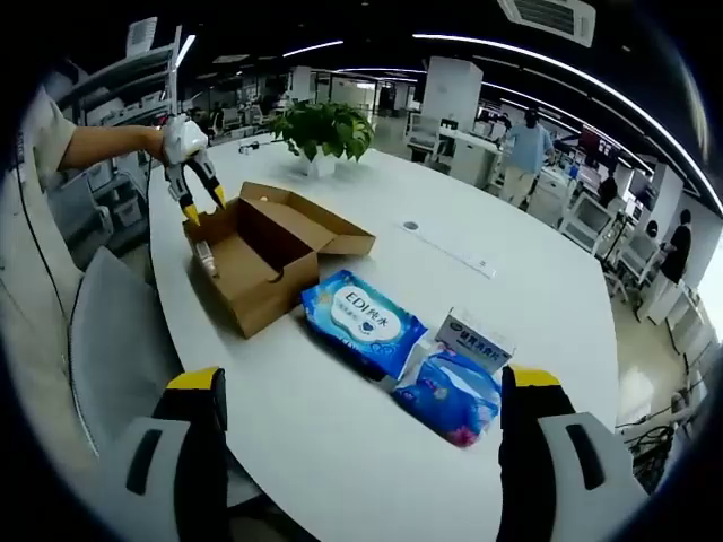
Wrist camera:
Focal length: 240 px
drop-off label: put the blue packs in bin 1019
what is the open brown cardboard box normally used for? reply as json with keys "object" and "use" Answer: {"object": "cardboard box", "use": "storing or shipping things"}
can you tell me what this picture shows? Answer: it's a fisheye view of an office with a white table holding an open cardboard box, blue packs, a small white carton and a leafy plant, while someone's arm reaches in from the left with a second gripper over the box.
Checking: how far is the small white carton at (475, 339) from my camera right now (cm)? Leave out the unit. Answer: 30
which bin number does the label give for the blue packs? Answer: the label says bin 1019.
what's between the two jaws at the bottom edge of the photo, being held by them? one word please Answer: nothing
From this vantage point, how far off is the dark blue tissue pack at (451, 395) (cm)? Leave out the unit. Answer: 23
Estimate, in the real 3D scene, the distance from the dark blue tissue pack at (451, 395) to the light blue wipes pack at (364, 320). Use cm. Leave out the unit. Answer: 16
